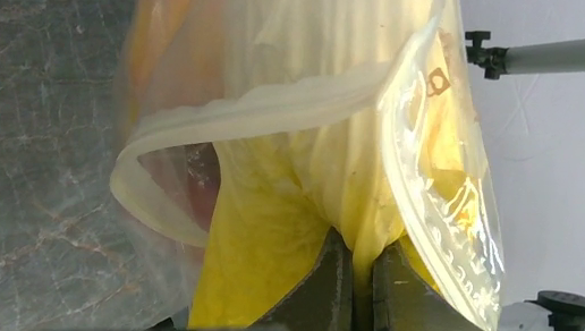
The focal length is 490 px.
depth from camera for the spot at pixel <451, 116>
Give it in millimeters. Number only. 147
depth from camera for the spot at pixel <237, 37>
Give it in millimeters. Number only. 133
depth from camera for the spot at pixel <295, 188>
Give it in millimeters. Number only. 135
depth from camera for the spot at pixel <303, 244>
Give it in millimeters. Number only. 138
